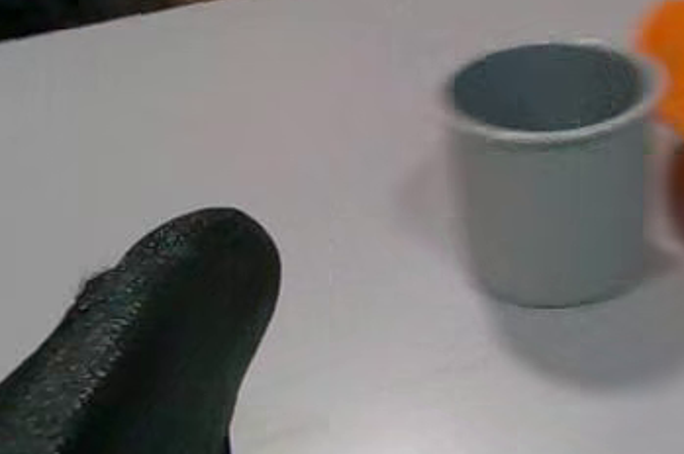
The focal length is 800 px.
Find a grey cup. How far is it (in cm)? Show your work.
Location: (547, 116)
Edge pixels: (553, 44), (553, 306)
Size in the image = 306 - 44 = 262 px
Real size ≈ 10.6 cm
Depth = focal length * real size / size in the image = 800 * 10.6 / 262 = 32.4 cm
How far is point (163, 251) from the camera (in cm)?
8.2
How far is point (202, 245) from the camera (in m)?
0.086
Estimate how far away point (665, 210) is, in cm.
34.2
